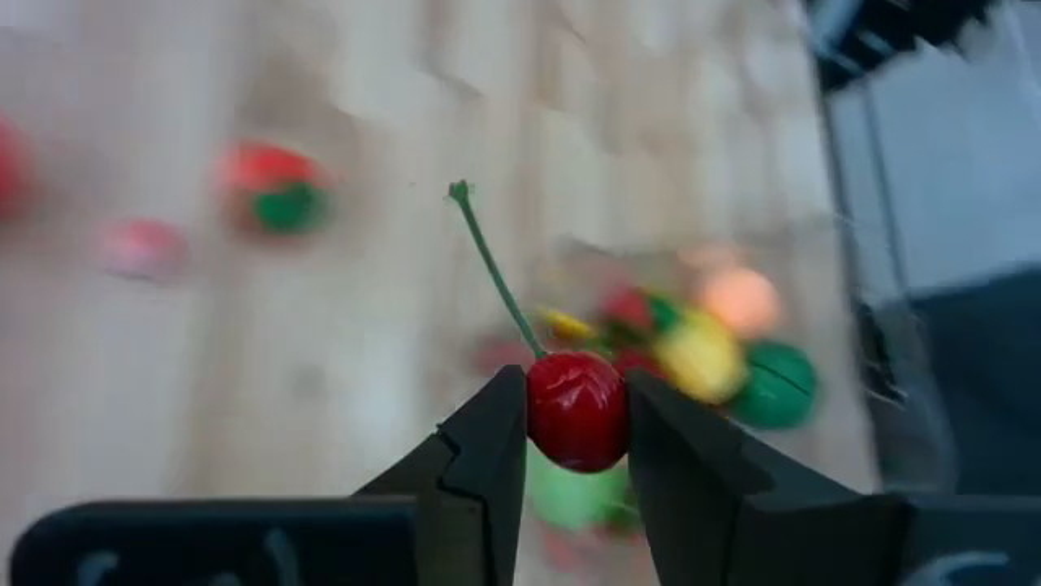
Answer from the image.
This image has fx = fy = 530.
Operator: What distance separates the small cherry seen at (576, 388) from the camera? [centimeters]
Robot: 9.5 cm
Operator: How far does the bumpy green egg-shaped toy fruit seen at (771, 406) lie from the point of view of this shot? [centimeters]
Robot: 33.4 cm
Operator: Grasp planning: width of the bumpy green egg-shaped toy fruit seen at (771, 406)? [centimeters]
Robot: 4.7 cm
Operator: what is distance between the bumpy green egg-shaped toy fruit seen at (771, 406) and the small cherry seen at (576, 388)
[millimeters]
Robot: 287 mm
